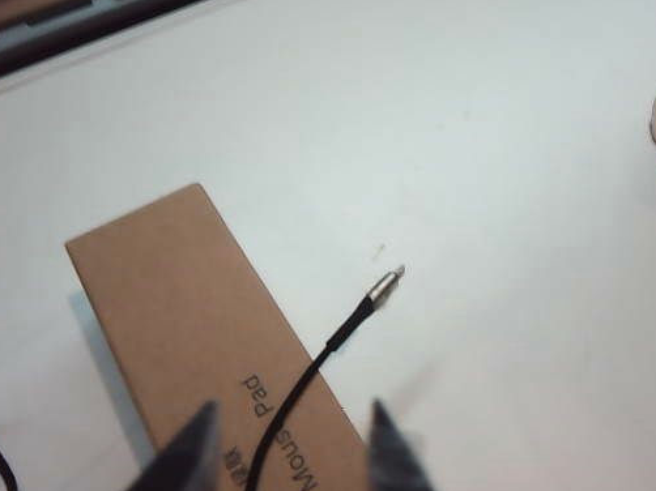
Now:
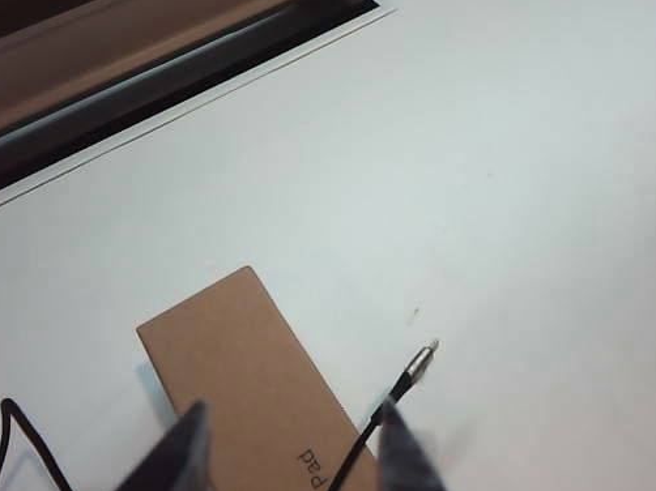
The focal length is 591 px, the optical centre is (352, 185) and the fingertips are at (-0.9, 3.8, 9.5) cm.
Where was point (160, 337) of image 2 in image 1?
[91, 253]
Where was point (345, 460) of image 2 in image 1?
[294, 387]
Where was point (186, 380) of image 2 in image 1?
[118, 299]
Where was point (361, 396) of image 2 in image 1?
[317, 322]
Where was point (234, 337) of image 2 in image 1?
[177, 255]
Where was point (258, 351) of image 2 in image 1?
[203, 271]
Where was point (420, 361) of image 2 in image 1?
[384, 286]
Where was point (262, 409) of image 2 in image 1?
[203, 332]
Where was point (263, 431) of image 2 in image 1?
[203, 355]
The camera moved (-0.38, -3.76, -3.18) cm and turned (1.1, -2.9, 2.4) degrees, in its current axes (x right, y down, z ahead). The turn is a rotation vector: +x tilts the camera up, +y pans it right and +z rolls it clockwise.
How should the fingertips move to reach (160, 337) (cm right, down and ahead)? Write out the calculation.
Same point in image 1: (91, 253)
Lens distortion: small
With the camera's turn undone = (91, 253) rotated by (-1.1, 2.9, -2.4) degrees = (129, 273)
Shift in y = 273 - 337 = -64 px
Pixels from centre = 273 - 185 = 88 px
Depth = (focal length * move down - pixels from centre * move ahead) / shift = (591 * (-3.76) - 88 * (-3.18)) / (-64) = (-2222.16 - (-279.84)) / (-64) = -1942.32 / (-64) = 30.3 cm
Right of the camera = (x - centre x) * depth / focal length = (160 - 352) * 30.3 / 591 = -9.8 cm
Down from the camera = (y - centre y) * depth / focal length = (337 - 185) * 30.3 / 591 = 7.8 cm
Offset = (right, down, depth) - fingertips = (-9.8, 7.8, 30.3) - (-0.9, 3.8, 9.5) = (-8.9, 4.0, 20.8) cm
If I closed now, would that point be between the fingertips? no
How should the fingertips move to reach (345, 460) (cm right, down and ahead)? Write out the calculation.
Same point in image 1: (294, 387)
Lens distortion: small
With the camera's turn undone = (294, 387) rotated by (-1.1, 2.9, -2.4) degrees = (333, 401)
Shift in y = 401 - 460 = -59 px
Pixels from centre = 401 - 185 = 216 px
Depth = (focal length * move down - pixels from centre * move ahead) / shift = (591 * (-3.76) - 216 * (-3.18)) / (-59) = (-2222.16 - (-686.88)) / (-59) = -1535.28 / (-59) = 26.0 cm
Right of the camera = (x - centre x) * depth / focal length = (345 - 352) * 26.0 / 591 = -0.3 cm
Down from the camera = (y - centre y) * depth / focal length = (460 - 185) * 26.0 / 591 = 12.1 cm
Offset = (right, down, depth) - fingertips = (-0.3, 12.1, 26.0) - (-0.9, 3.8, 9.5) = (0.6, 8.3, 16.5) cm
If I closed now, would that point be between the fingertips? no
